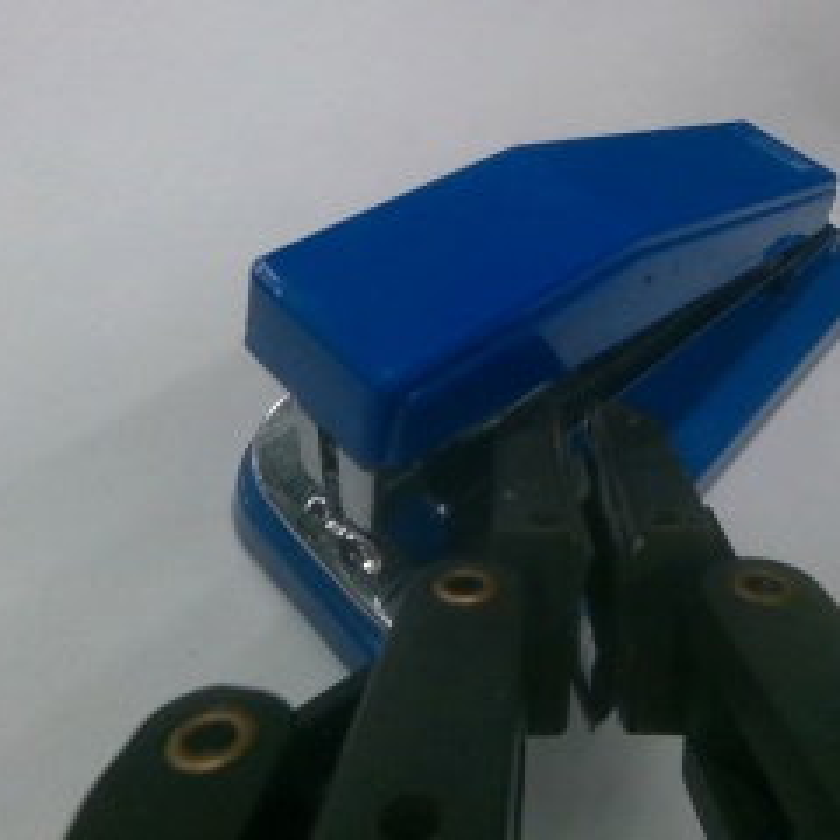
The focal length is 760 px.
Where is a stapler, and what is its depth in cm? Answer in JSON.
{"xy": [624, 267], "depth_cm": 8.0}
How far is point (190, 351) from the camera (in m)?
0.146
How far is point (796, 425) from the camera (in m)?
0.150
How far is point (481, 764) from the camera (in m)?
0.050
